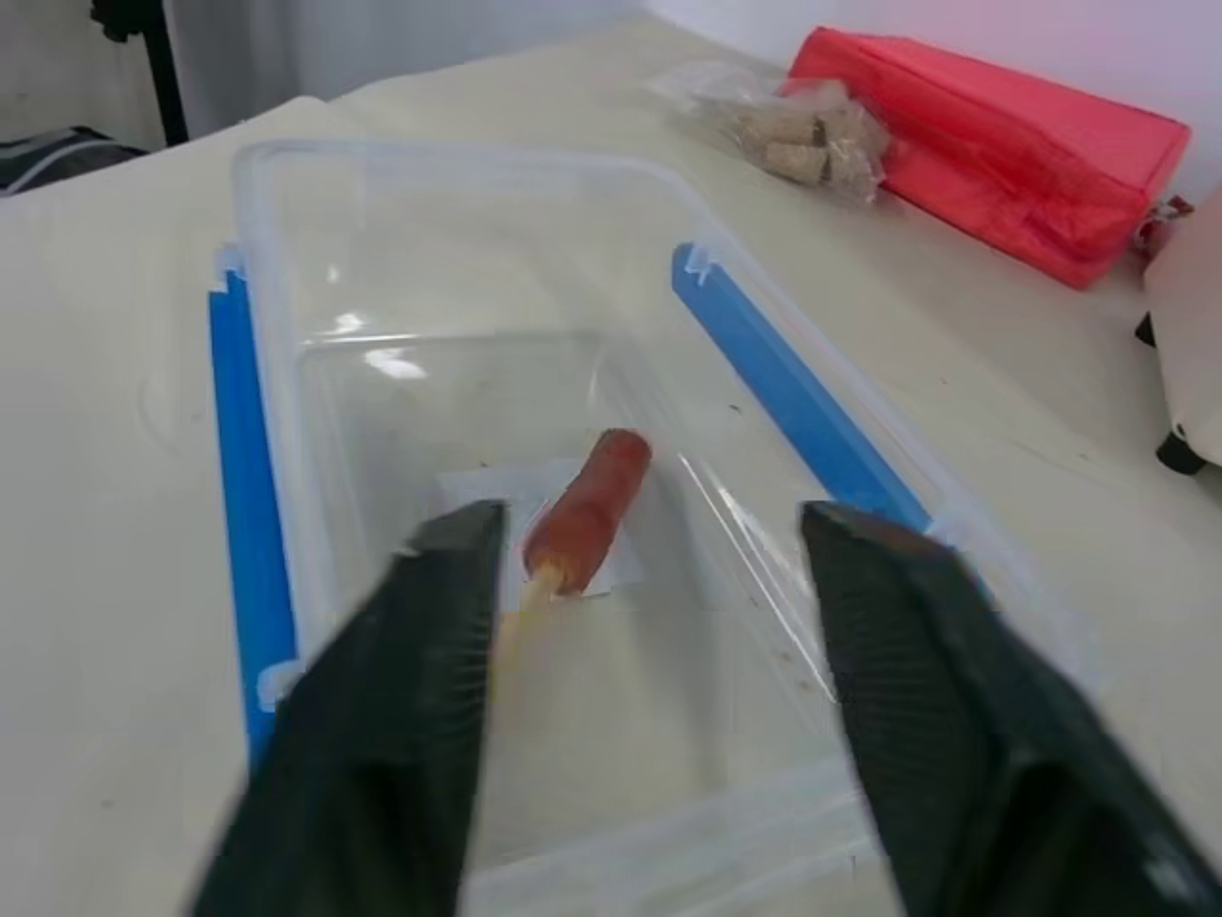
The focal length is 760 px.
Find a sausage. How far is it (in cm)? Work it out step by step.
Location: (589, 501)
Edge pixels: (563, 493), (617, 529)
Size in pixels = sqrt((617 - 563)^2 + (529 - 493)^2) = 65 px
Actual size ≈ 1.8 cm
Depth = focal length * actual size / size in pixels = 760 * 1.8 / 65 = 21.0 cm
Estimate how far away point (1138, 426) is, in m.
0.349
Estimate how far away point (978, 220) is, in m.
0.466
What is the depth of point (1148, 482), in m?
0.316
